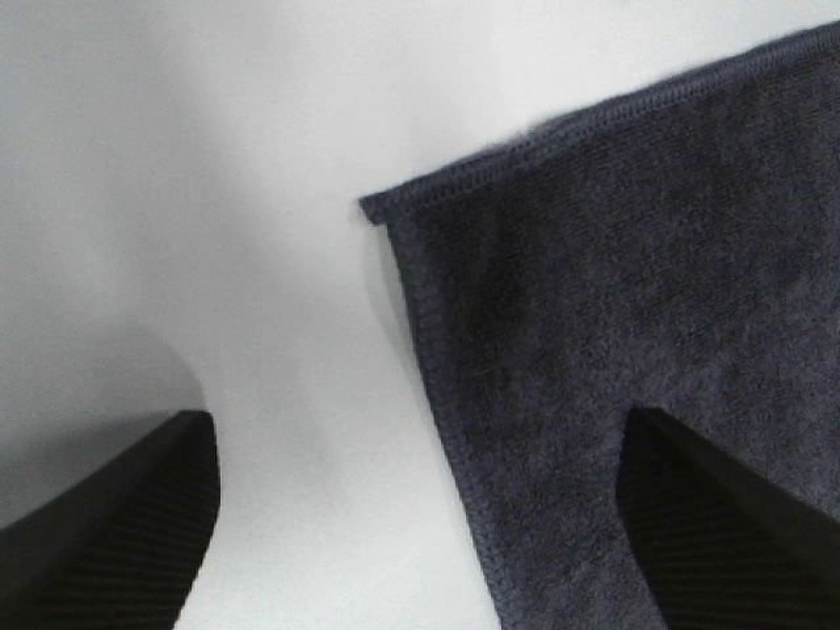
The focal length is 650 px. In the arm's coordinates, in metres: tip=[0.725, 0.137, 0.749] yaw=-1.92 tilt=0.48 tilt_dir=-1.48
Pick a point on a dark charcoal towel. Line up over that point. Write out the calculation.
Dark charcoal towel: pixel (625, 256)
Where the gripper would land: (370, 415)
Offset right in the image ≈ 0.070 m
Offset up in the image ≈ 0.033 m
Image right, in the arm's axes = (cos(yaw), sin(yaw)) = (cos(-1.92), sin(-1.92)) = (-0.342, -0.940)
Image up, in the arm's axes = (-sin(yaw), cos(yaw)) = (0.940, -0.342)
Move = offset right × image right + offset up × image up = 0.070 × (-0.342, -0.940) + 0.033 × (0.940, -0.342) = (0.007, -0.077) m
Goal = tip + move = (0.725, 0.137) + (0.007, -0.077) = (0.732, 0.060) m
Distance to move = √(0.007² + (-0.077)²) = 0.077 m
Lined up before the move (within 0.02 m)? 0.077 ≥ 0.02, so no
